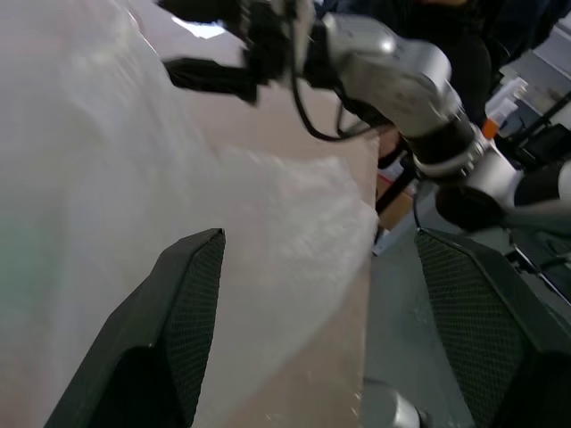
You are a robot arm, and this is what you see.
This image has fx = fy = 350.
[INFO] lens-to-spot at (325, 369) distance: 28cm
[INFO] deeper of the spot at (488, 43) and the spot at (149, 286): the spot at (488, 43)
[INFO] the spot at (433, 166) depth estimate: 32cm
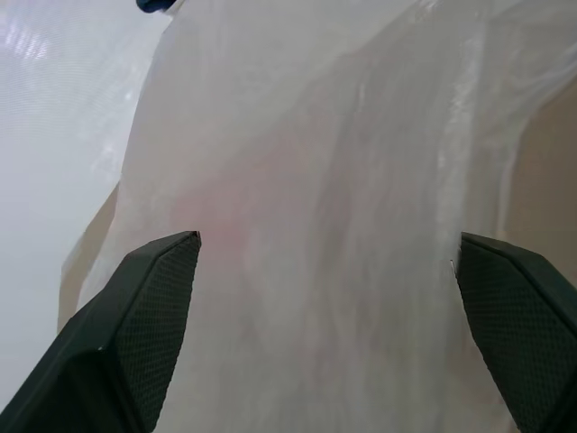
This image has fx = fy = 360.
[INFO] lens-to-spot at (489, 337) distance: 8cm
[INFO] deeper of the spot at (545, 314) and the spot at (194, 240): the spot at (194, 240)
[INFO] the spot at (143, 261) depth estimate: 8cm
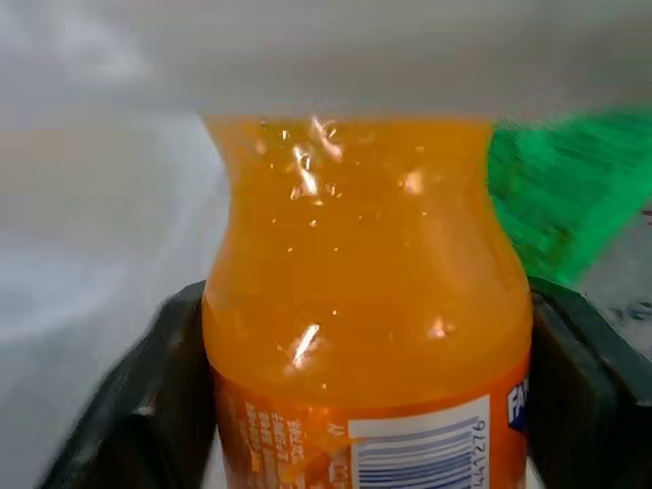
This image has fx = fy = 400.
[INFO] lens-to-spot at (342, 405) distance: 6cm
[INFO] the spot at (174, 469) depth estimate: 6cm
